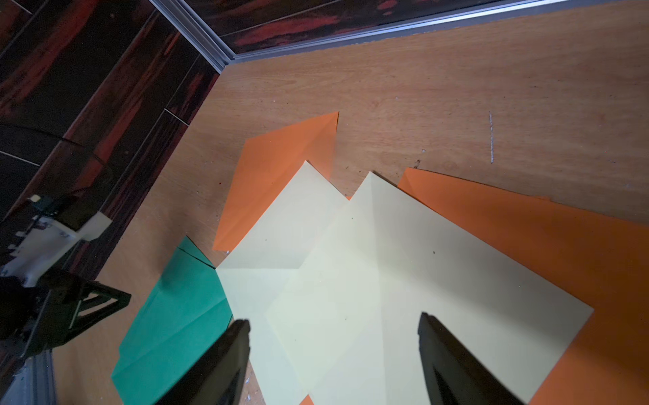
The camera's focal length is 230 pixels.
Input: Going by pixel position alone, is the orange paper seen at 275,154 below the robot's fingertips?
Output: No.
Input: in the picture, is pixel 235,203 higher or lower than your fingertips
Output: Higher.
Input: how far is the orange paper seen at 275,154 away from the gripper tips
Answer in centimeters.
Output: 29.8 cm.
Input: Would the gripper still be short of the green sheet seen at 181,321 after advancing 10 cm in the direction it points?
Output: Yes.
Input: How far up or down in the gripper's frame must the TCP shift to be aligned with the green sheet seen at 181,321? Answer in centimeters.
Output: 19.3 cm down.
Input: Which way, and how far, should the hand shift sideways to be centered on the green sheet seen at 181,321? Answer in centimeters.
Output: 20.7 cm left.
